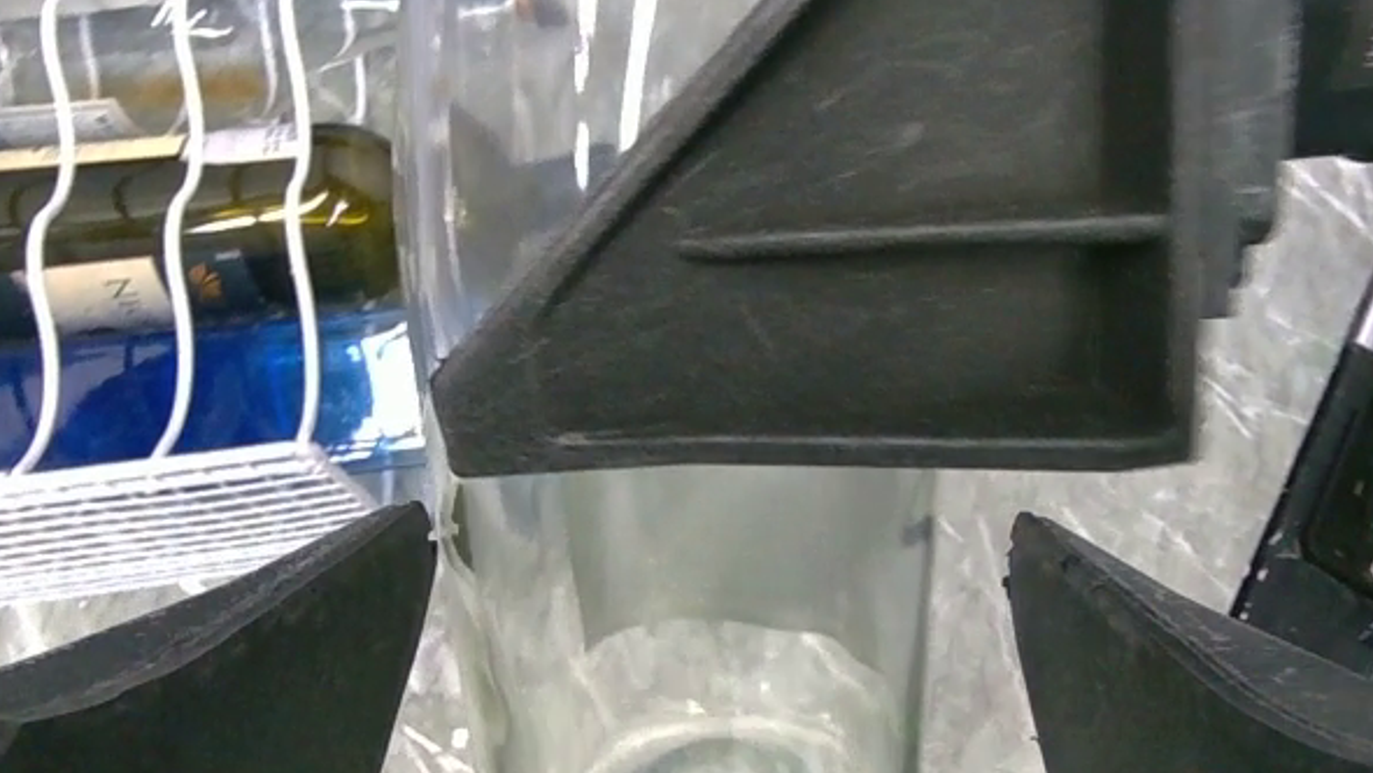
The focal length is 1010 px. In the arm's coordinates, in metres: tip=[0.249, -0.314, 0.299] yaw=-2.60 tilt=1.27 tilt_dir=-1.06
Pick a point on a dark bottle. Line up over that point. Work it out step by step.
Dark bottle: at (101, 236)
Where the gripper would land: (717, 534)
Gap right in the image ≈ -0.220 m
Gap up in the image ≈ 0.156 m
Image right, in the arm's axes = (cos(yaw), sin(yaw)) = (cos(-2.60), sin(-2.60)) = (-0.857, -0.516)
Image up, in the arm's axes = (-sin(yaw), cos(yaw)) = (0.516, -0.857)
Move = gap right × image right + gap up × image up = -0.220 × (-0.857, -0.516) + 0.156 × (0.516, -0.857) = (0.269, -0.020) m
Target = tip + move = (0.249, -0.314) + (0.269, -0.020) = (0.518, -0.334) m
Distance to move = √(0.269² + (-0.020)²) = 0.270 m
Lined up to begin with (within 0.02 m)? 0.270 ≥ 0.02, so no
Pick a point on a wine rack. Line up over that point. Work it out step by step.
Wine rack: at (77, 527)
Where the gripper would land: (717, 534)
Gap right in the image ≈ -0.191 m
Gap up in the image ≈ 0.043 m
Image right, in the arm's axes = (cos(yaw), sin(yaw)) = (cos(-2.60), sin(-2.60)) = (-0.857, -0.516)
Image up, in the arm's axes = (-sin(yaw), cos(yaw)) = (0.516, -0.857)
Move = gap right × image right + gap up × image up = -0.191 × (-0.857, -0.516) + 0.043 × (0.516, -0.857) = (0.186, 0.062) m
Target = tip + move = (0.249, -0.314) + (0.186, 0.062) = (0.435, -0.252) m
Distance to move = √(0.186² + 0.062²) = 0.196 m
Lined up to begin with (within 0.02 m)? 0.196 ≥ 0.02, so no
